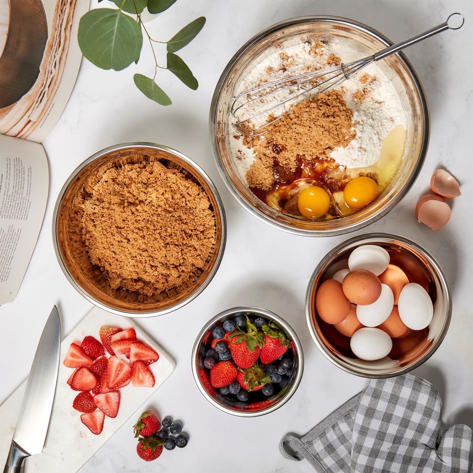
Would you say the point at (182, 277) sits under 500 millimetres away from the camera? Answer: No
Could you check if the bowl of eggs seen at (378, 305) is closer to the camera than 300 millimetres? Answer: No
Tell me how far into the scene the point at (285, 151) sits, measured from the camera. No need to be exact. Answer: 679 millimetres
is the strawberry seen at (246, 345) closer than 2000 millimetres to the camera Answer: Yes
